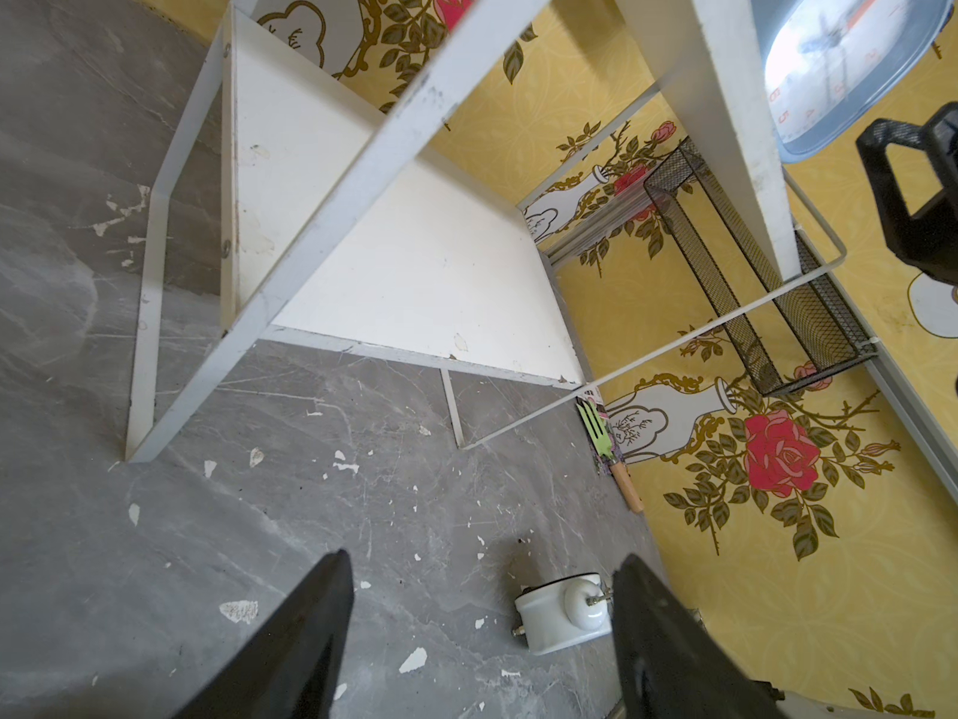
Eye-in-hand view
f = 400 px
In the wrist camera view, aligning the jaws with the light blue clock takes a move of 18 centimetres to the right and 12 centimetres up.
